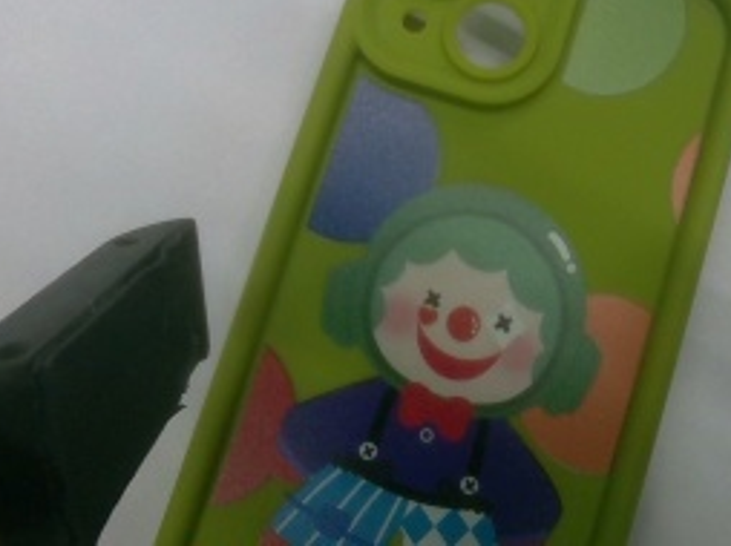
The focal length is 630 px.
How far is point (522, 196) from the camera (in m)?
0.113
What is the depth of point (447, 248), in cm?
11.2
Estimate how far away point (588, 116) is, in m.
0.115
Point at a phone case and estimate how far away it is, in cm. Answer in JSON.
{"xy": [433, 412], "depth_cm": 10.9}
